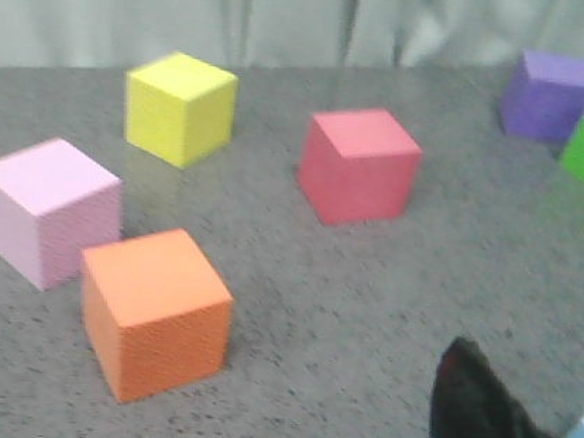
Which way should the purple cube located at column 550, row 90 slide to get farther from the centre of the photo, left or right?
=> Right.
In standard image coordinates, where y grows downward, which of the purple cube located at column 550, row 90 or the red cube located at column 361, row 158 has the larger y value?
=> The red cube.
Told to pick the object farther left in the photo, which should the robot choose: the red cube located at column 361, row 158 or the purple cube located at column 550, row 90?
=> The red cube.
